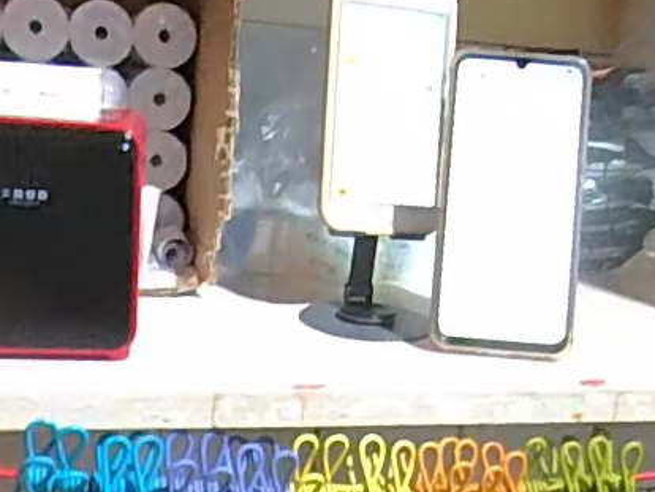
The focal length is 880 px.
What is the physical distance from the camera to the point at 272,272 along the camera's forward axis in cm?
65.0

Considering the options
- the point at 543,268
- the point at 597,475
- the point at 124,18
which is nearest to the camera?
the point at 597,475

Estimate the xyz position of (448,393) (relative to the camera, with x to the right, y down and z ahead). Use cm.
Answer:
(6.1, 7.4, 43.9)

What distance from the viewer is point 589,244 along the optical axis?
741 millimetres

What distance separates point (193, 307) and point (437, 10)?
0.23m

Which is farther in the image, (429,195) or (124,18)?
(124,18)

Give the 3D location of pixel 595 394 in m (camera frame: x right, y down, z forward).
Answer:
(0.138, 0.076, 0.450)

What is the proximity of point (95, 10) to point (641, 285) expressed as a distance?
1.598 ft

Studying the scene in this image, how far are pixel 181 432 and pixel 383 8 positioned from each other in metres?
0.27

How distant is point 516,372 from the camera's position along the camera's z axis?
1.550 feet

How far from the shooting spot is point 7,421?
0.39m

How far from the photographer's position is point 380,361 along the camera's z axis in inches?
18.50

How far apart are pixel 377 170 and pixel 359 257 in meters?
0.06

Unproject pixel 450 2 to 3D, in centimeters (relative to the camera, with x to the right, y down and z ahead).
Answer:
(7.3, -14.5, 53.2)

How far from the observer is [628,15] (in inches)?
30.77

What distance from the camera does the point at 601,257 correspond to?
740 mm

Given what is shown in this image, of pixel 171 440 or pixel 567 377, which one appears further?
pixel 567 377

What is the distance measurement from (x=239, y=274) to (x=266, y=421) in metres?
0.25

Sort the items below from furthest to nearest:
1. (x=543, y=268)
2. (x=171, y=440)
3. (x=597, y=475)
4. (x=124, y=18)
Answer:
(x=124, y=18), (x=543, y=268), (x=597, y=475), (x=171, y=440)

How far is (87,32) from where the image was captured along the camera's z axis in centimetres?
63.6

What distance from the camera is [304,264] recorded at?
0.65 m

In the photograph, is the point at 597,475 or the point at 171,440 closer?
the point at 171,440

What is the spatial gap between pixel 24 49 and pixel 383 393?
37.4 cm
